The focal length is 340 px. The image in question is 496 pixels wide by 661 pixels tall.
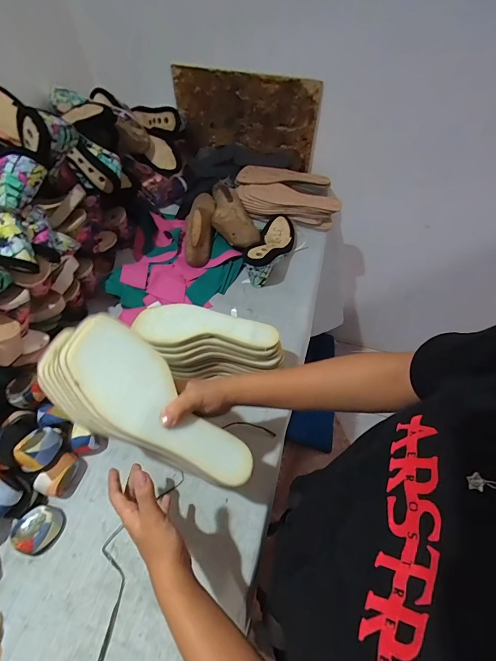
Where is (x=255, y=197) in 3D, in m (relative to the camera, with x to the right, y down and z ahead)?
(0.018, -0.331, 0.836)

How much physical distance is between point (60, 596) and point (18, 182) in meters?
0.587

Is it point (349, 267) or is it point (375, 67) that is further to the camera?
point (349, 267)

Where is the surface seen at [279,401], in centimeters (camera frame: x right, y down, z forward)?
(3.8, 8.5, 40.6)

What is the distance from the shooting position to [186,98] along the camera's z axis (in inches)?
32.74

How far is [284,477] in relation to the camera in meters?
1.179

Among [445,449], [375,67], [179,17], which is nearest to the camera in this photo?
[445,449]

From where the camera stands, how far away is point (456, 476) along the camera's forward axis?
0.617 ft

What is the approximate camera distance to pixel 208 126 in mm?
851

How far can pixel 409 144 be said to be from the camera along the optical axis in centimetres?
54.5

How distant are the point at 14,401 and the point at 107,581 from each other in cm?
29.8

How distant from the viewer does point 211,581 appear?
451 mm

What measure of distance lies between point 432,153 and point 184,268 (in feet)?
1.694

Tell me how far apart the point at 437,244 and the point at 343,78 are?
0.705 meters

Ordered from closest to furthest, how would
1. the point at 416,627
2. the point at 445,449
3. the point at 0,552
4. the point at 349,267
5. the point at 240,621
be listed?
1. the point at 416,627
2. the point at 445,449
3. the point at 240,621
4. the point at 0,552
5. the point at 349,267

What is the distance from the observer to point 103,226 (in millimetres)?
732

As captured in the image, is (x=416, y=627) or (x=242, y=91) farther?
(x=242, y=91)

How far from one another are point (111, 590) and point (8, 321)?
1.353 ft

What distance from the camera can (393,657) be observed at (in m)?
0.153

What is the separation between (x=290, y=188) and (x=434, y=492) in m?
0.787

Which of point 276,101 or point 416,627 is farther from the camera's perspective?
point 276,101

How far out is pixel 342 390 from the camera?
0.395m

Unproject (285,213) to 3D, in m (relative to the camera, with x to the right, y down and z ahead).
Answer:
(0.092, -0.286, 0.824)
